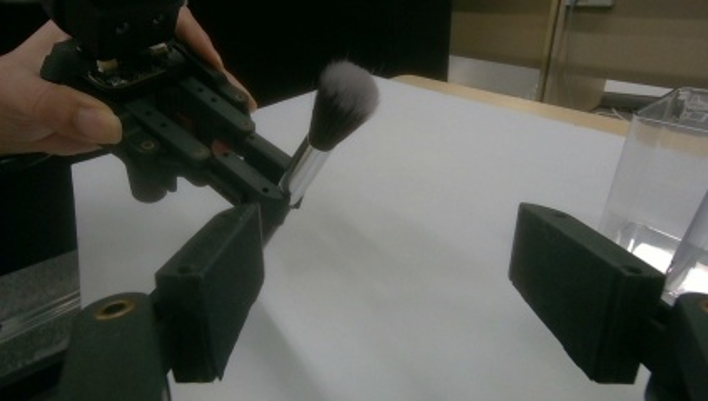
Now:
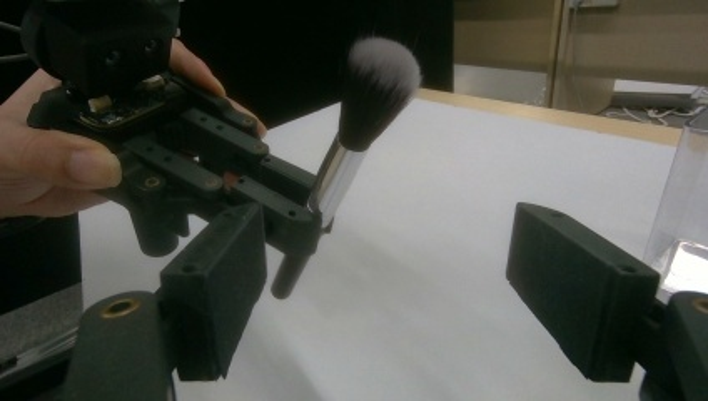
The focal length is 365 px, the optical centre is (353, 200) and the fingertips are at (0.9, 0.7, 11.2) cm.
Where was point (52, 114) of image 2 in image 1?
[64, 70]
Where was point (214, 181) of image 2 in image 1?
[202, 151]
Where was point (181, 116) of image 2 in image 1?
[179, 83]
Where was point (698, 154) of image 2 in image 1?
[645, 143]
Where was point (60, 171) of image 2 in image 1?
[68, 124]
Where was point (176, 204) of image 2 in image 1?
[167, 166]
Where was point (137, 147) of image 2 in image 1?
[137, 110]
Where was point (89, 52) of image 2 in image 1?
[102, 23]
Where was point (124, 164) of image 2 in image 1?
[125, 126]
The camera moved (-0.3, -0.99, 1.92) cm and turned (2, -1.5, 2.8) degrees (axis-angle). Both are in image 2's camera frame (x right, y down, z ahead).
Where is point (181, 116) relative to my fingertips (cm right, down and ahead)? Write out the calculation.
Match in image 1: (179, 83)
Lens distortion: small
Without the rotation = (179, 83) rotated by (-2, 1.5, -2.8) degrees = (187, 106)
Shift in y = 106 − 116 = -10 px
Pixels from centre = 106 − 200 = -94 px
Depth = (focal length × move down − pixels from centre × move ahead) ÷ shift = (365 × (-0.99) − (-94) × 1.92) ÷ (-10) = (-361.35 − (-180.48)) ÷ (-10) = -180.87 ÷ (-10) = 18.1 cm
Right of the camera = (x − centre x) × depth ÷ focal length = (181 − 353) × 18.1 ÷ 365 = -8.5 cm
Down from the camera = (y − centre y) × depth ÷ focal length = (116 − 200) × 18.1 ÷ 365 = -4.2 cm
Offset = (right, down, depth) − fingertips = (-8.5, -4.2, 18.1) − (0.9, 0.7, 11.2) = (-9.4, -4.9, 6.9) cm
Would closing now pinch that exact spot? no
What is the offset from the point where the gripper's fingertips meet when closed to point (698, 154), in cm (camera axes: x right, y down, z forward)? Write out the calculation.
Match in image 1: (645, 143)
Lens distortion: small
Without the rotation = (645, 143) rotated by (-2, 1.5, -2.8) degrees = (656, 140)
Shift in x = 656 − 698 = -42 px
Pixels from centre = 656 − 353 = 303 px
Depth = (focal length × move right − pixels from centre × move ahead) ÷ shift = (365 × (-0.3) − 303 × 1.92) ÷ (-42) = (-109.5 − 581.76) ÷ (-42) = -691.26 ÷ (-42) = 16.5 cm
Right of the camera ≈ 15.8 cm
Down from the camera ≈ -2.1 cm
Offset = (right, down, depth) − fingertips = (15.8, -2.1, 16.5) − (0.9, 0.7, 11.2) = (14.9, -2.8, 5.3) cm
Would closing now pinch that exact spot? no
